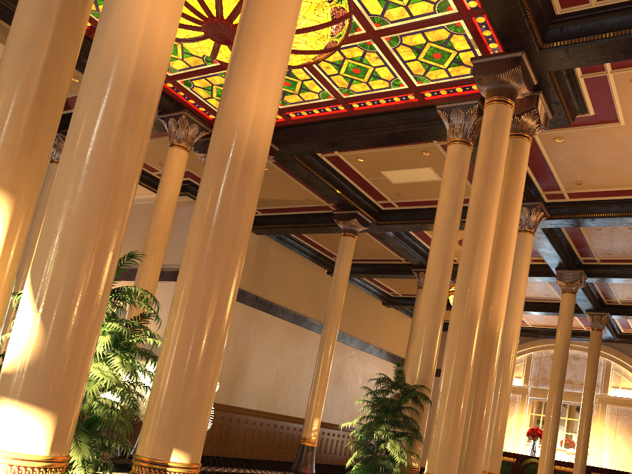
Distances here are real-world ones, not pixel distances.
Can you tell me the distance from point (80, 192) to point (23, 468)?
1.21m

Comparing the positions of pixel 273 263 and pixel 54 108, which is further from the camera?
pixel 273 263

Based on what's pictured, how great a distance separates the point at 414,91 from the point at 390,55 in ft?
2.66

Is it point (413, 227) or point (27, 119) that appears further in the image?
point (413, 227)

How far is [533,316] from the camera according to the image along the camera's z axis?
2073 centimetres

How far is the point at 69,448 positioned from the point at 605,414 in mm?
21648

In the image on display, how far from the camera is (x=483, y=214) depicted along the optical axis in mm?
7030

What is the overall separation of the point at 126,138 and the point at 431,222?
35.5 feet

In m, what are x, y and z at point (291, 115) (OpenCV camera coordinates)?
(-0.40, -2.00, 10.68)

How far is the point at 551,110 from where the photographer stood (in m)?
8.36

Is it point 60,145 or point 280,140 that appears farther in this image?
point 60,145

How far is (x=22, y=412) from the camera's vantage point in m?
2.59

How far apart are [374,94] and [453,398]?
5003mm

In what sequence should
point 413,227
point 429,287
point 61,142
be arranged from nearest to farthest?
point 429,287 < point 61,142 < point 413,227

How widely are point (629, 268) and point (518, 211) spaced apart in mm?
8024

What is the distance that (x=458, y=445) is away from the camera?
629 centimetres

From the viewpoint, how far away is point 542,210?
1122 cm

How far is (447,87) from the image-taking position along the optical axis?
884 cm

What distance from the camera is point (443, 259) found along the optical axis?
26.5 ft

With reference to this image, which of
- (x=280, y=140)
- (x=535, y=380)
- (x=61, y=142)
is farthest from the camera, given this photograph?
(x=535, y=380)

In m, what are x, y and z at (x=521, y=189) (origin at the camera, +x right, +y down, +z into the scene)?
(2.67, -0.63, 7.90)

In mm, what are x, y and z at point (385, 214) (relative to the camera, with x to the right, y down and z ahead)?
(1585, -506, 13979)

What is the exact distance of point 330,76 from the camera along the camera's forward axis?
935cm
